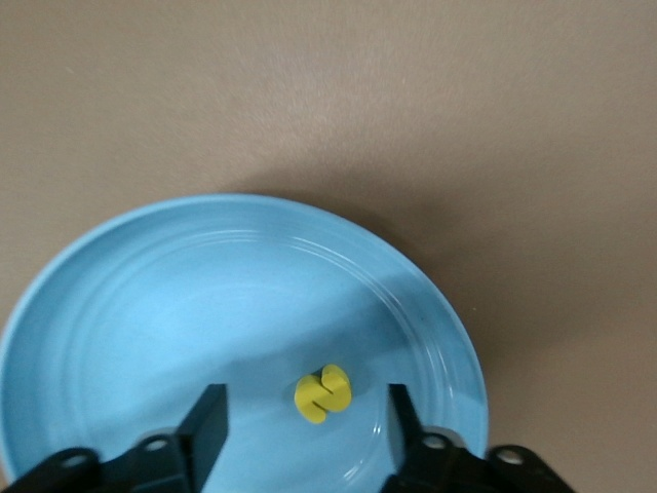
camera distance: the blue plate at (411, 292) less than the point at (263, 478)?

yes

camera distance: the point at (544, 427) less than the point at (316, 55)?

no

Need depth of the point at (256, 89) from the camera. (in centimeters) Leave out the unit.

15.3

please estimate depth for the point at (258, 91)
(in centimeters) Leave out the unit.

15.4

